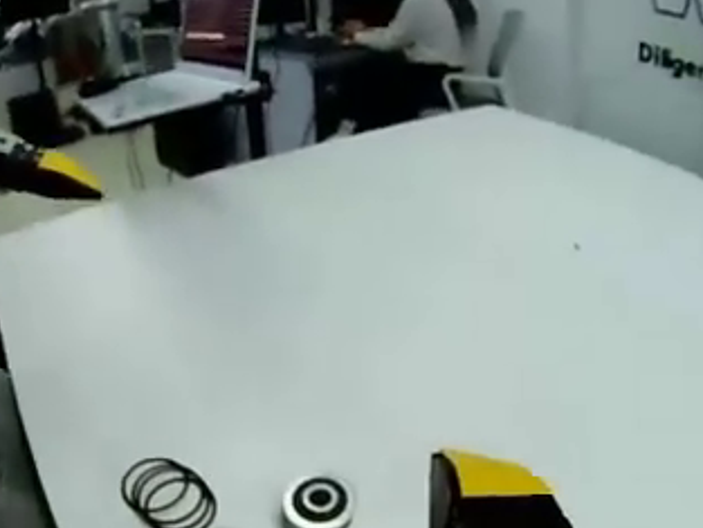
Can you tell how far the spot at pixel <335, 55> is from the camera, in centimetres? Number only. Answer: 205.1
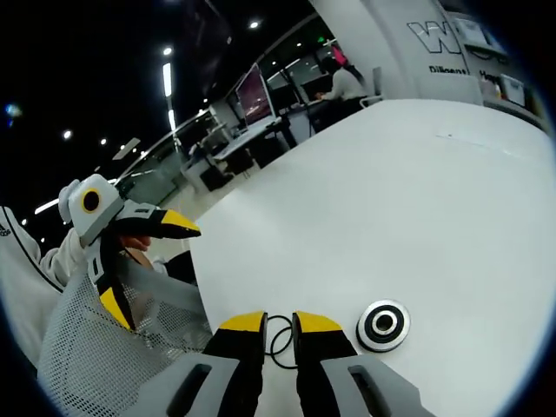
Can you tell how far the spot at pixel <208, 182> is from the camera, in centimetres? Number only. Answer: 360.8
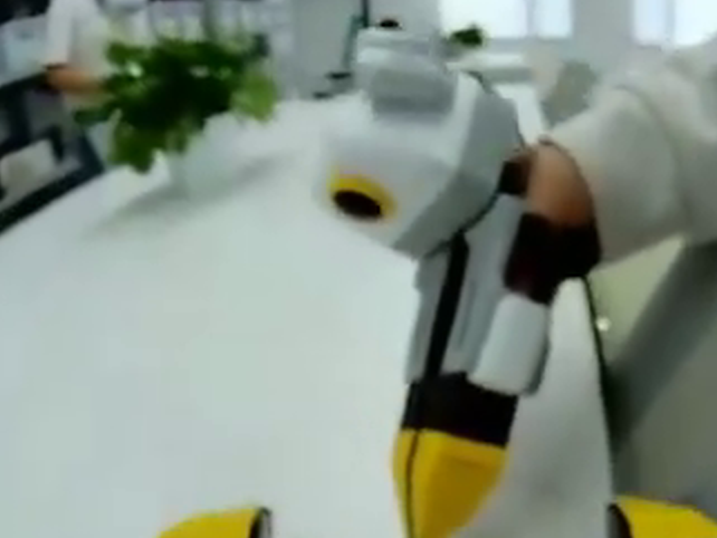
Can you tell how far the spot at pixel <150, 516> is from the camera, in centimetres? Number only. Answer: 23.2
